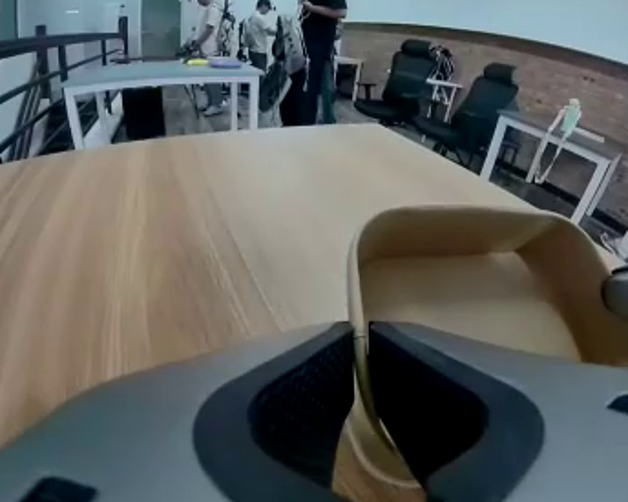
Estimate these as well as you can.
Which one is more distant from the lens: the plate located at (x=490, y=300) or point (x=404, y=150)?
Point (x=404, y=150).
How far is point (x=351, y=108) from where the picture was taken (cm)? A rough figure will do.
Approximately 376 cm.
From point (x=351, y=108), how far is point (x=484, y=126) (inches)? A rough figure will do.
Approximately 101 in.
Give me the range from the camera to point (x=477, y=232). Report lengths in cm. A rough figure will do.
Approximately 15 cm.
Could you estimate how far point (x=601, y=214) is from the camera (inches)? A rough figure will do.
Approximately 69 in.
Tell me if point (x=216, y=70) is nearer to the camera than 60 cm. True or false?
False.
